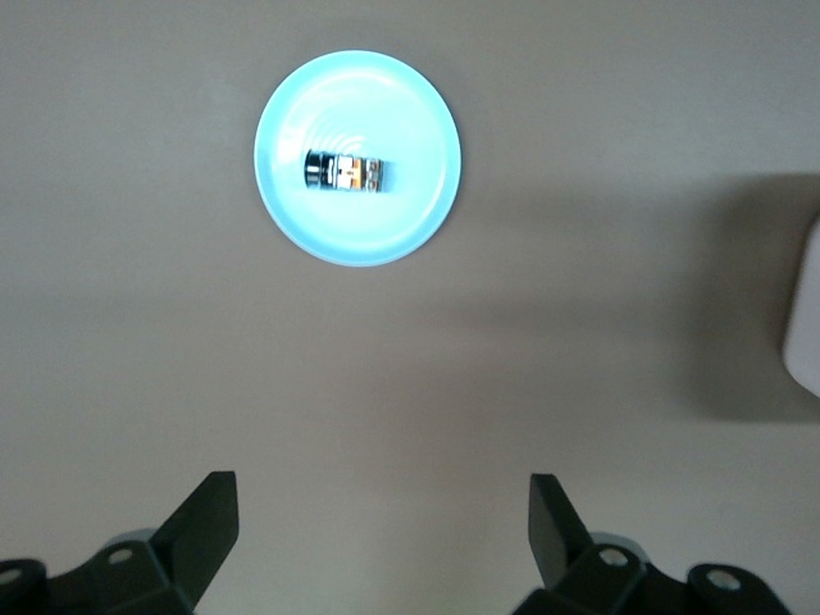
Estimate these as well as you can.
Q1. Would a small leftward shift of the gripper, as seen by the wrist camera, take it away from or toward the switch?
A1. Toward.

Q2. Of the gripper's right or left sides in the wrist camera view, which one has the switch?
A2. Left.

